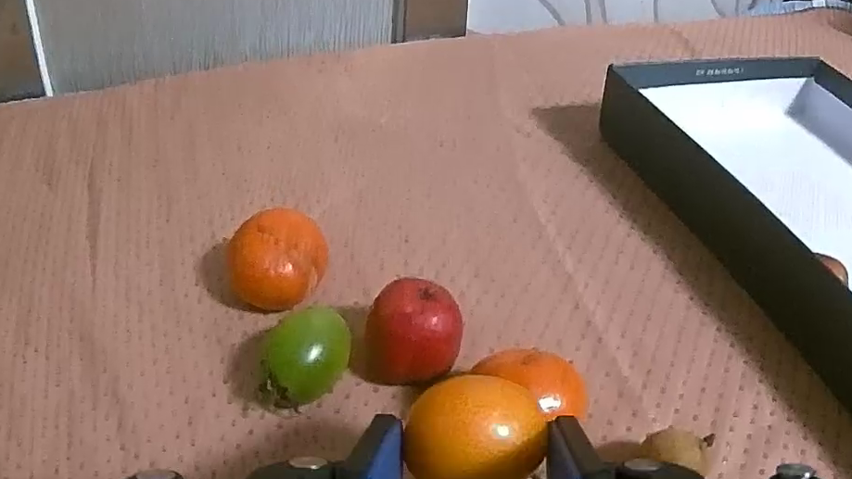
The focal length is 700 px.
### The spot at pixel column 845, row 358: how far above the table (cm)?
approximately 1.8 cm

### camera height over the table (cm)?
approximately 18.6 cm

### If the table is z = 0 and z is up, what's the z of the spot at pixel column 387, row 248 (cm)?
approximately 0.0 cm

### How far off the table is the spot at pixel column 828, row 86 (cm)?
approximately 3.1 cm

